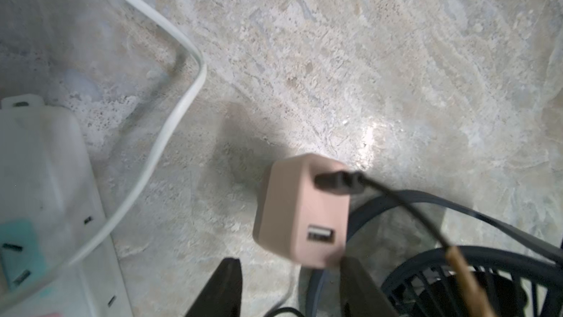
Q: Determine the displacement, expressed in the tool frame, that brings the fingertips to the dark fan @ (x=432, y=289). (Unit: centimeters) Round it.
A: The fingertips will meet the dark fan @ (x=432, y=289) after a gripper-frame move of 7cm to the right, 4cm down and 2cm forward.
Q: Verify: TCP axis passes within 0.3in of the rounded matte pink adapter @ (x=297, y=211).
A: Nope
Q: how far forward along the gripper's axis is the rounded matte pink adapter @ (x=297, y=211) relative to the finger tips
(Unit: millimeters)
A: The rounded matte pink adapter @ (x=297, y=211) is 9mm ahead.
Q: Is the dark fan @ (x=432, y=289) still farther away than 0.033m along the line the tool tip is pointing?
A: Nope
